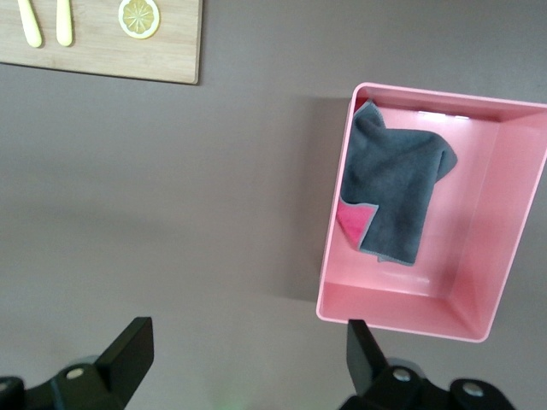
the bin located at column 501, row 257 left or right of hand:
Right.
the bin located at column 501, row 257 depth value:
44.5 cm.
